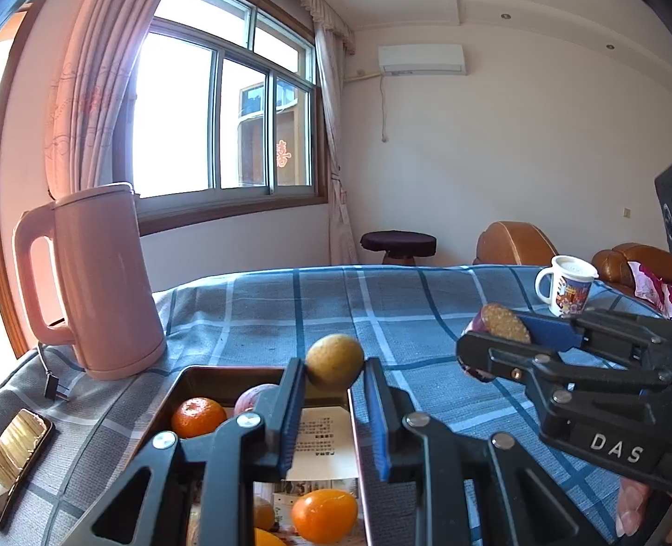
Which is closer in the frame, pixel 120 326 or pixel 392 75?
pixel 120 326

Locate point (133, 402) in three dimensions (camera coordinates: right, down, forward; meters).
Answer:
(-0.209, 0.129, 0.214)

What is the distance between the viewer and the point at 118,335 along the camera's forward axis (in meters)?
0.262

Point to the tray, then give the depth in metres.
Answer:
[188,379], 0.218 metres

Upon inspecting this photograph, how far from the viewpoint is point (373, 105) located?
2.346 metres

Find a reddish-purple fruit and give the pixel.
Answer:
(253, 397)

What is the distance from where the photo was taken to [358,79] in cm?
229.8

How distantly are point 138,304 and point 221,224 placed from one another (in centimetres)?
116.7

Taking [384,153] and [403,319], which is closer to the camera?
[403,319]

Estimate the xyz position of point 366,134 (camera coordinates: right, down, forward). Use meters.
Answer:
(0.284, -1.315, 2.452)

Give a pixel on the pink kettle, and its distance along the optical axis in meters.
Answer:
[100,283], 0.244 meters

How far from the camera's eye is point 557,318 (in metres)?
0.121

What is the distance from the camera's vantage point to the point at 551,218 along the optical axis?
197.8 cm

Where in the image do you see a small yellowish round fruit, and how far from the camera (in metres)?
(334, 360), 0.111 metres

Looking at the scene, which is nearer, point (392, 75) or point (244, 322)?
point (244, 322)

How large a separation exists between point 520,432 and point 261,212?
5.558 feet

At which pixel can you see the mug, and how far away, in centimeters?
(567,290), 37.8 centimeters

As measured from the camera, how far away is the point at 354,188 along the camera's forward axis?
2.618 meters

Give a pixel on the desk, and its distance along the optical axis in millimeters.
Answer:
[412,311], 420 millimeters

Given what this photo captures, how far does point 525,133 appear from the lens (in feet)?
6.153

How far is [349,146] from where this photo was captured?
252.9 cm

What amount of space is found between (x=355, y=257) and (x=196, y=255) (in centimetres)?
165.1

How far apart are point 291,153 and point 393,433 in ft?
7.591
